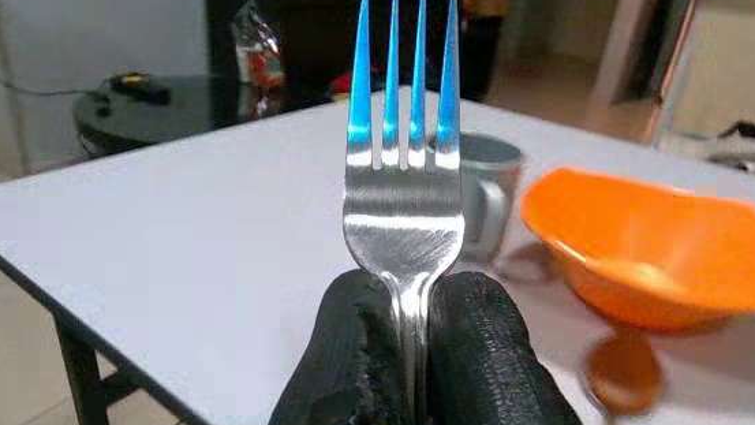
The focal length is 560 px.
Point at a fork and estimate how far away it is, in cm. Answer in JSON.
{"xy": [402, 200], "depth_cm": 11.3}
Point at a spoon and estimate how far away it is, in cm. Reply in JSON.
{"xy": [617, 392], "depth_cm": 29.9}
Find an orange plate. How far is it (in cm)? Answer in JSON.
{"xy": [665, 258], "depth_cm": 40.1}
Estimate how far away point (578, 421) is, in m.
0.06
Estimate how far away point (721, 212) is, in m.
0.39
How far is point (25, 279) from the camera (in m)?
0.37
